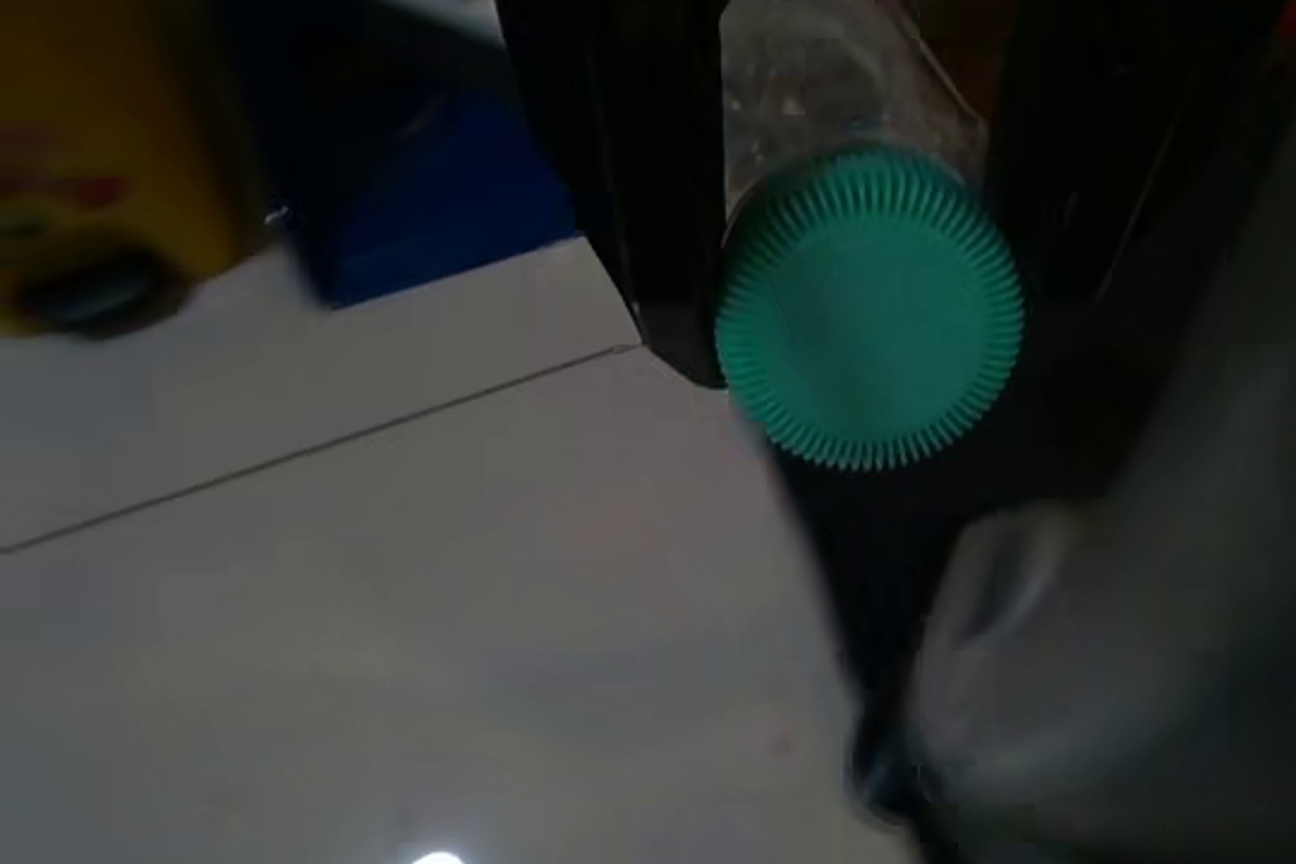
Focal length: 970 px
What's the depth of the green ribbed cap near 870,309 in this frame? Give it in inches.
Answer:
3.7
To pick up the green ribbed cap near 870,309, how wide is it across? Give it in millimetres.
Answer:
29
